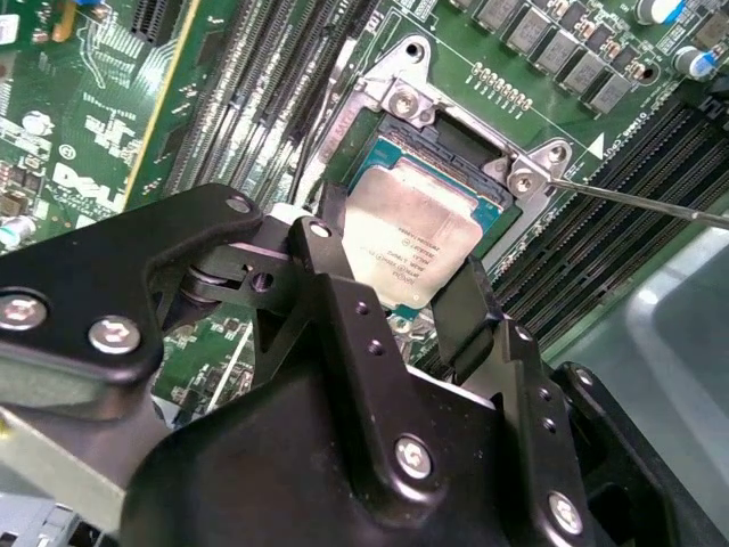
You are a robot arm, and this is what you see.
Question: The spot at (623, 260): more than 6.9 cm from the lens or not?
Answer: yep

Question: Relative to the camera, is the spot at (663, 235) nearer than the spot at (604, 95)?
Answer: nope

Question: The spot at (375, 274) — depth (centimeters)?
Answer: approx. 15.6 cm

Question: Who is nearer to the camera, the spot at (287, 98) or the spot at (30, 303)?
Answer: the spot at (30, 303)

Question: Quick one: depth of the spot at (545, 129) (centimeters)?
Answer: approx. 14.2 cm

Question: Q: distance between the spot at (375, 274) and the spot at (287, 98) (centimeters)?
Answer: approx. 6.3 cm

